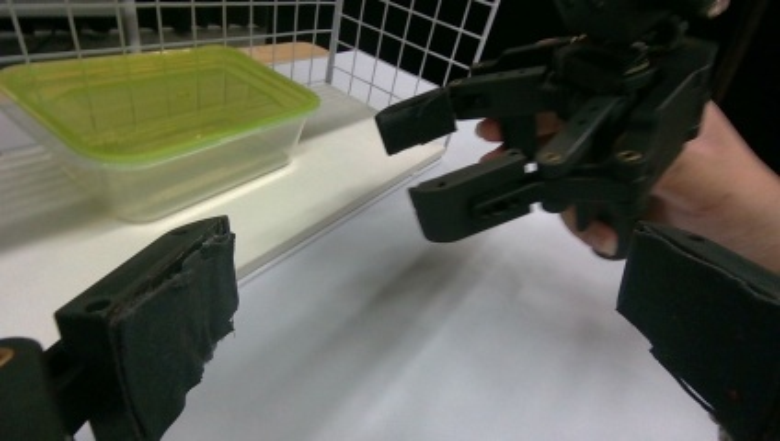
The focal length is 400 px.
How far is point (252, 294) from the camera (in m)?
0.22
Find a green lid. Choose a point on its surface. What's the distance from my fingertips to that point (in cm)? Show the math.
Where the fingertips would meet: at (424, 247), depth ~ 11.4 cm
Green lid: at (153, 96), depth ~ 28.4 cm
Ahead = object depth - fingertip depth = 28.4 - 11.4 = 17.0 cm
Right of the fingertips ~ -17.9 cm
Down from the fingertips ~ -9.7 cm
Distance = sqrt(ahead**2 + right**2 + down**2) = sqrt(17.0**2 + (-17.9)**2 + (-9.7)**2) = 26.5 cm
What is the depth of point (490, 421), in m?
0.20
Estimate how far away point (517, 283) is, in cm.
27.9
